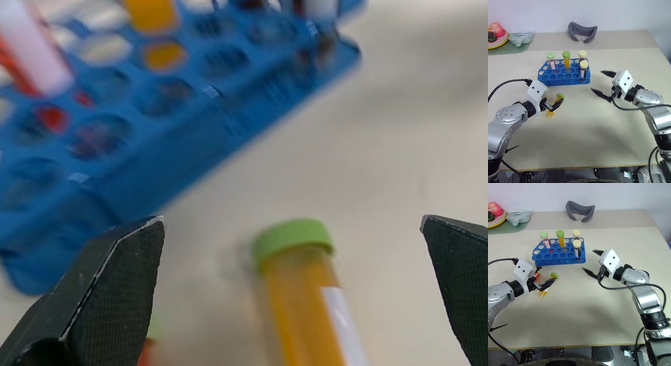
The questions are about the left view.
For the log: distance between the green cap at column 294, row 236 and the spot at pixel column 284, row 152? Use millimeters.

approximately 72 millimeters

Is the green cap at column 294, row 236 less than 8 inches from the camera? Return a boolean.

true

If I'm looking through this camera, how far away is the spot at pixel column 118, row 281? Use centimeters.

approximately 7.3 centimeters

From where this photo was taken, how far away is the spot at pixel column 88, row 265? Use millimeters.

approximately 69 millimeters

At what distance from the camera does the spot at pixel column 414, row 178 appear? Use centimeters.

approximately 18.6 centimeters

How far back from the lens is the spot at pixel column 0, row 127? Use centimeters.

approximately 19.5 centimeters

